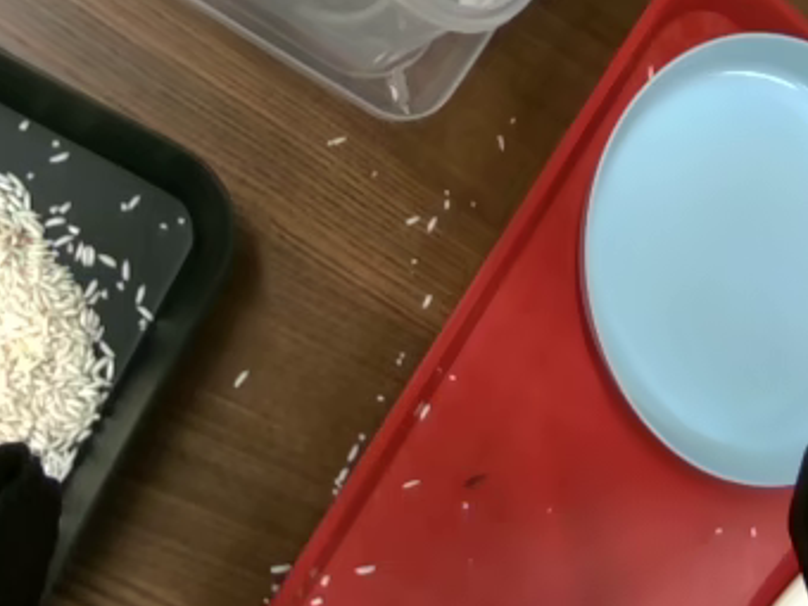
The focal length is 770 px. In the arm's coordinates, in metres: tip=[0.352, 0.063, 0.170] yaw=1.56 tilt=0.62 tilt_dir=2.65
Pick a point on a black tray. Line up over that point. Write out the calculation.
Black tray: at (177, 234)
Spot straight below the gripper: (256, 351)
Error right in the image ≈ -0.027 m
Error up in the image ≈ 0.040 m
Image right, in the arm's axes = (cos(yaw), sin(yaw)) = (cos(1.56), sin(1.56)) = (0.011, 1.000)
Image up, in the arm's axes = (-sin(yaw), cos(yaw)) = (-1.000, 0.011)
Move = error right * image right + error up * image up = -0.027 * (0.011, 1.000) + 0.040 * (-1.000, 0.011) = (-0.040, -0.027) m
Target = tip + move = (0.352, 0.063) + (-0.040, -0.027) = (0.312, 0.036) m
Length of the move = sqrt((-0.040)^2 + (-0.027)^2) = 0.048 m
Lined up before moving (within 0.02 m)? 0.048 >= 0.02, so no
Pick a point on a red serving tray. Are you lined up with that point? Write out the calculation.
Red serving tray: at (566, 493)
Spot straight below the gripper: (256, 351)
Error right in the image ≈ 0.120 m
Error up in the image ≈ -0.057 m
Image right, in the arm's axes = (cos(yaw), sin(yaw)) = (cos(1.56), sin(1.56)) = (0.011, 1.000)
Image up, in the arm's axes = (-sin(yaw), cos(yaw)) = (-1.000, 0.011)
Move = error right * image right + error up * image up = 0.120 * (0.011, 1.000) + (-0.057) * (-1.000, 0.011) = (0.058, 0.119) m
Target = tip + move = (0.352, 0.063) + (0.058, 0.119) = (0.410, 0.182) m
Length of the move = sqrt(0.058^2 + 0.119^2) = 0.132 m
Lined up (within 0.02 m)? 0.132 >= 0.02, so no
